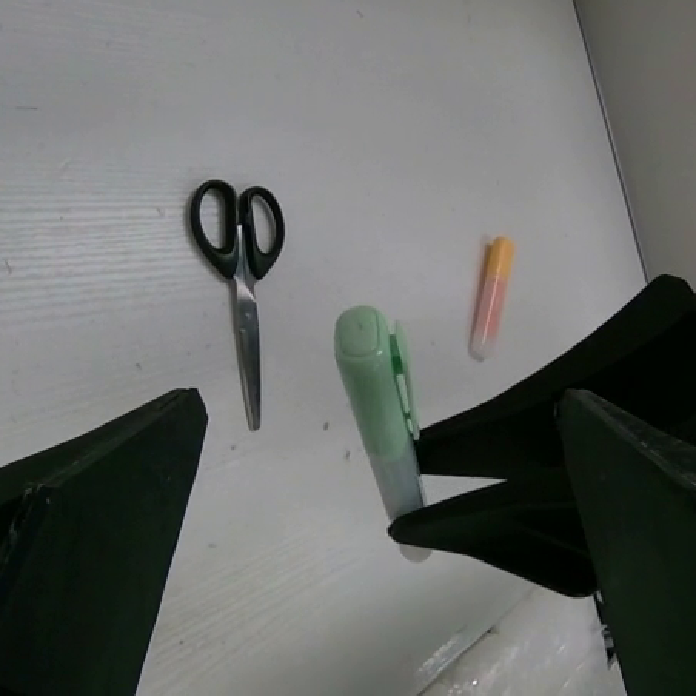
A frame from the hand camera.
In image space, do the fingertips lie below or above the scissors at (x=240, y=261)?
below

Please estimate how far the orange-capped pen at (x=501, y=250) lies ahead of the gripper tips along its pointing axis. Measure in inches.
13.2

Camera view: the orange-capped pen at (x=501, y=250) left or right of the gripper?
right

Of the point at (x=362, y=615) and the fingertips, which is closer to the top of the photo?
the fingertips

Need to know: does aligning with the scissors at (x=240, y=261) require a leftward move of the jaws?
yes

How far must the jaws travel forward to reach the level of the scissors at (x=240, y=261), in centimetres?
19.6

